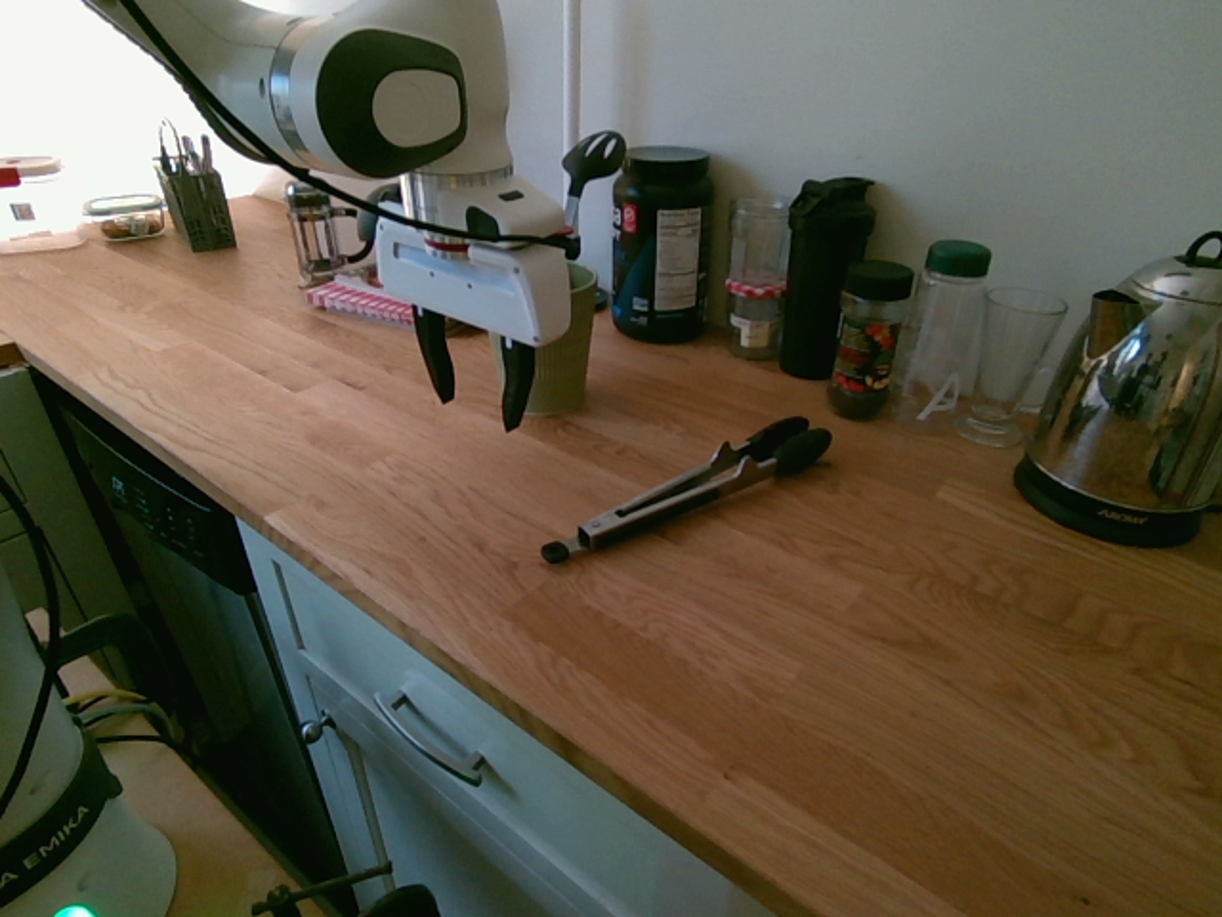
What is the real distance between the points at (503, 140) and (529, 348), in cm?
16.2
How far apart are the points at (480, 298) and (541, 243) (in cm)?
7.3
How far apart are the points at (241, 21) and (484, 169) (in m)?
0.176
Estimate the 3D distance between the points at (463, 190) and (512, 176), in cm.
4.9
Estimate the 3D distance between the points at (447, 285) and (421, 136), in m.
0.156
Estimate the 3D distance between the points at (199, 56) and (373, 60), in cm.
12.9
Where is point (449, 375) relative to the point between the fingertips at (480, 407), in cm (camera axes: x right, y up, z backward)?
-3.1, 3.1, -1.1
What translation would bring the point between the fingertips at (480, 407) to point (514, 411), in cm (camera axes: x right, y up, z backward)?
3.7, -0.6, 3.6
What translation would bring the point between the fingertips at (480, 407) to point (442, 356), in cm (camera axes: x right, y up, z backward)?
-3.4, 4.7, 0.5
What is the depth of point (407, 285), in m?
0.655
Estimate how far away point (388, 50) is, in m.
0.448
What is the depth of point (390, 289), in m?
0.673
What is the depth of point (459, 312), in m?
0.628
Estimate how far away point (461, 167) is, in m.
0.545
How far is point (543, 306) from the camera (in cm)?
56.9
